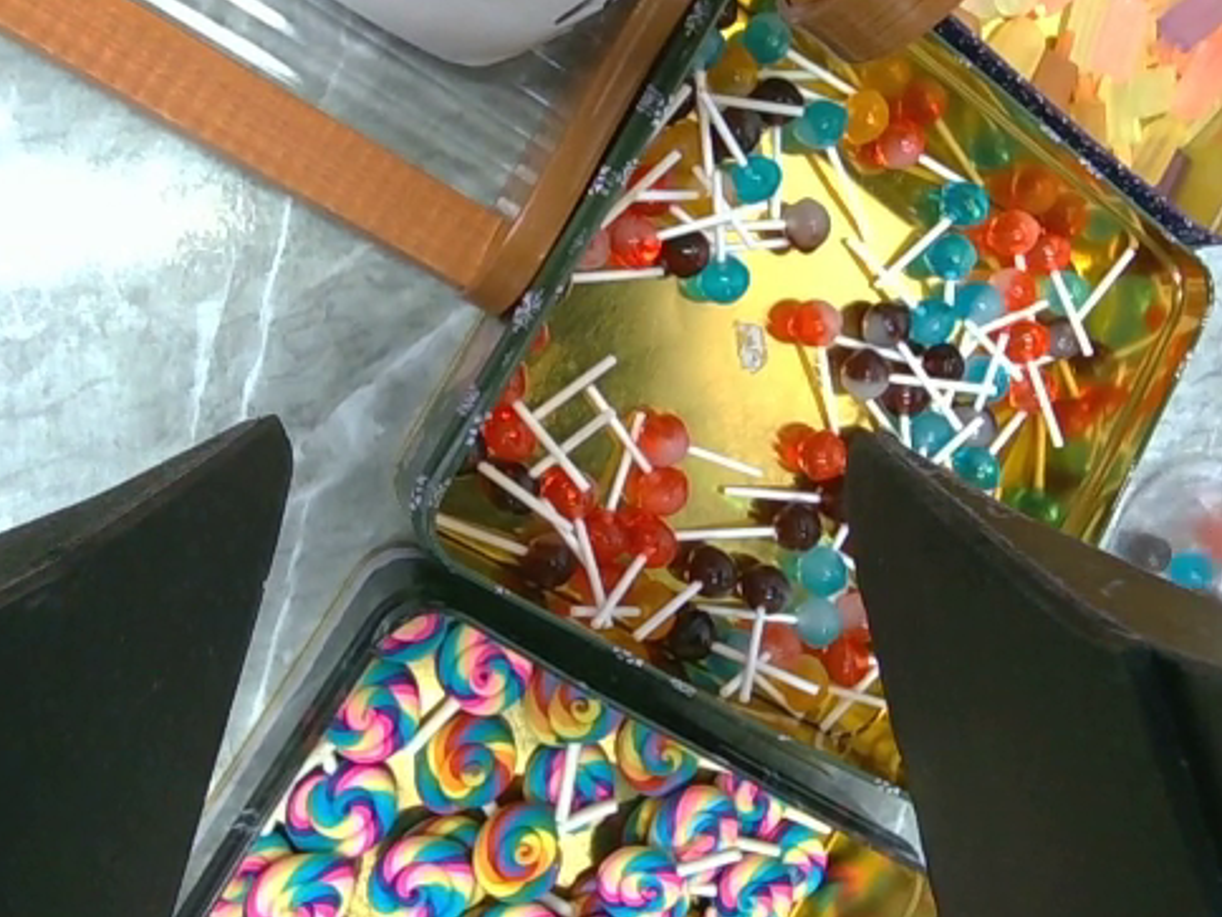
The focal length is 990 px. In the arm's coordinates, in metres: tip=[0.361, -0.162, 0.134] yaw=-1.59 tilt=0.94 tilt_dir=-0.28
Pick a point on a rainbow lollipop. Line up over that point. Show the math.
Rainbow lollipop: at (299, 893)
Where the gripper would land: (464, 415)
Gap right in the image ≈ -0.032 m
Gap up in the image ≈ -0.119 m
Image right, in the arm's axes = (cos(yaw), sin(yaw)) = (cos(-1.59), sin(-1.59)) = (-0.019, -1.000)
Image up, in the arm's axes = (-sin(yaw), cos(yaw)) = (1.000, -0.019)
Move = gap right × image right + gap up × image up = -0.032 × (-0.019, -1.000) + (-0.119) × (1.000, -0.019) = (-0.118, 0.034) m
Goal = tip + move = (0.361, -0.162) + (-0.118, 0.034) = (0.243, -0.128) m
Distance to move = √((-0.118)² + 0.034²) = 0.123 m
Lined up already (within 0.02 m)? 0.123 ≥ 0.02, so no
